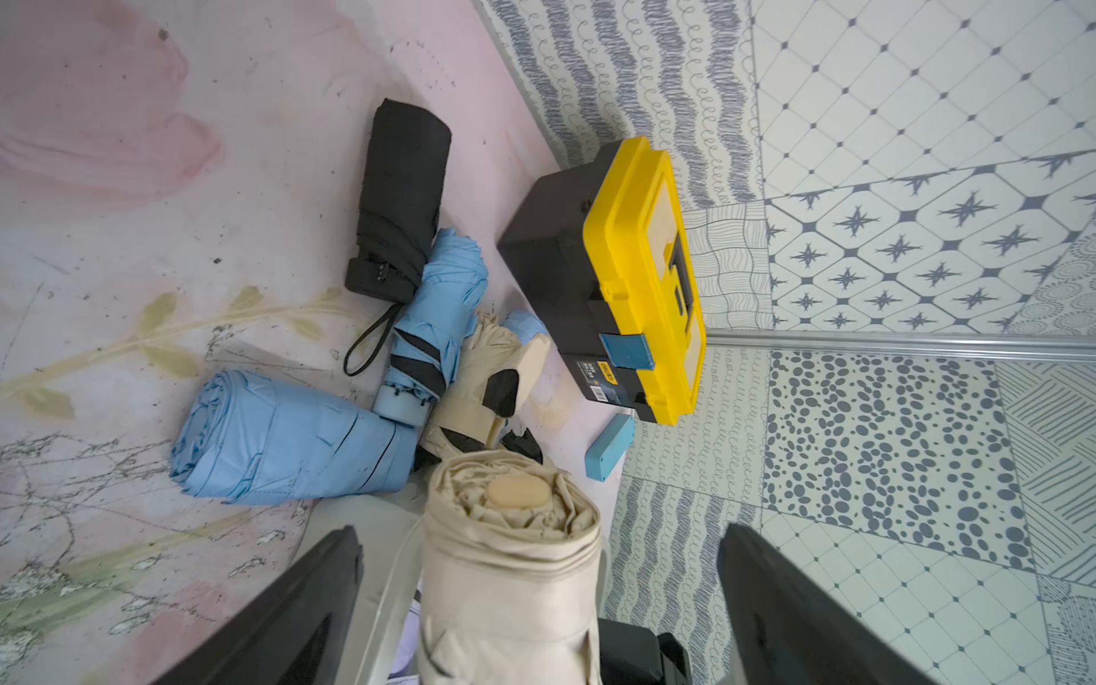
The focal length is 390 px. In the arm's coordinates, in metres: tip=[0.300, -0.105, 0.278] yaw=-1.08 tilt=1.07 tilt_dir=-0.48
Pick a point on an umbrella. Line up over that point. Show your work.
Umbrella: pixel (510, 581)
Where the gripper would land: (215, 442)
Error right in the picture ~ 0.015 m
Error up in the picture ~ -0.019 m
Picture right, in the arm's axes = (cos(yaw), sin(yaw)) = (cos(-1.08), sin(-1.08)) = (0.471, -0.882)
Picture up, in the arm's axes = (-sin(yaw), cos(yaw)) = (0.882, 0.471)
Move = error right * picture right + error up * picture up = 0.015 * (0.471, -0.882) + (-0.019) * (0.882, 0.471) = (-0.010, -0.022) m
Target = tip + move = (0.300, -0.105) + (-0.010, -0.022) = (0.290, -0.127) m
Length of the move = sqrt((-0.010)**2 + (-0.022)**2) = 0.024 m
Lined up already (within 0.02 m)? 0.024 >= 0.02, so no
